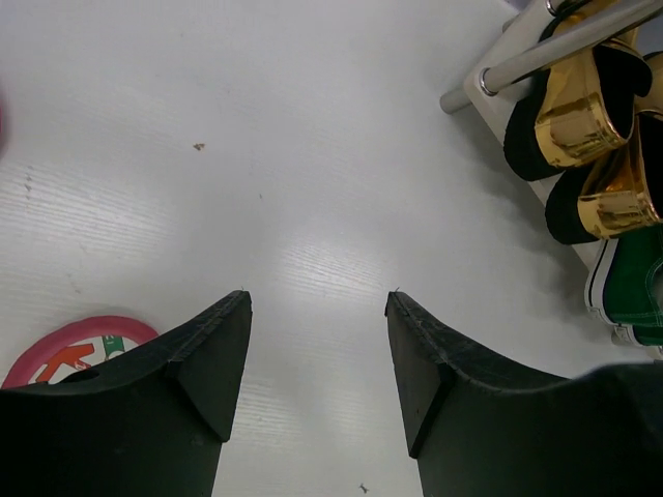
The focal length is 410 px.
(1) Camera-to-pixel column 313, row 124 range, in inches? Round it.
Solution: 16
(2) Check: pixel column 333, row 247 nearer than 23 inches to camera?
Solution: Yes
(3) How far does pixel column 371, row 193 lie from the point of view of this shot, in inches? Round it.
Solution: 17
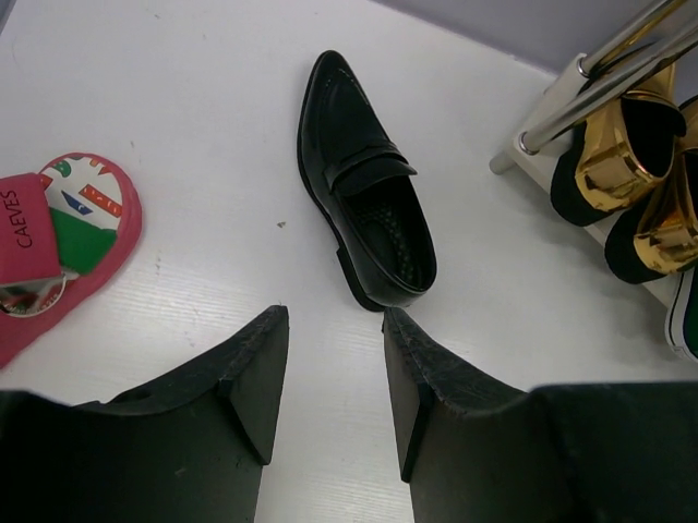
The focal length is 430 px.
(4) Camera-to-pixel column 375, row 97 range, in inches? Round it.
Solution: 21
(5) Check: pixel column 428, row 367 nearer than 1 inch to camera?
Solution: No
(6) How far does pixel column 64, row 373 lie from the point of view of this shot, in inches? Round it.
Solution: 15
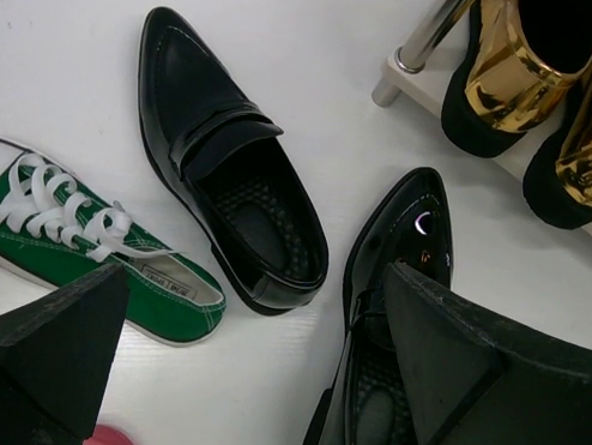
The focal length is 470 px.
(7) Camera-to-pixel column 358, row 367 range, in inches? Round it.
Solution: 14
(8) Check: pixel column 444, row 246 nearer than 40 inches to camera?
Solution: Yes
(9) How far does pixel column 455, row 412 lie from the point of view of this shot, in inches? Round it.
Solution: 4
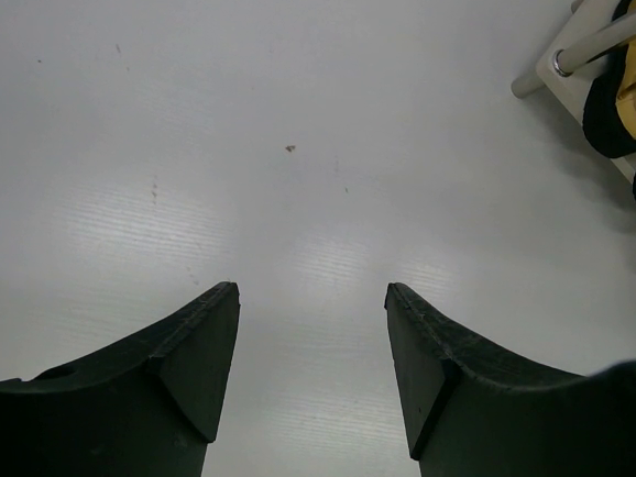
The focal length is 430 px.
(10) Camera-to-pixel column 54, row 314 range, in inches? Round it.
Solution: 14
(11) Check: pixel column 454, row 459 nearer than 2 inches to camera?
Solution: No
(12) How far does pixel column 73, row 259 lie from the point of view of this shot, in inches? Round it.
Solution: 14
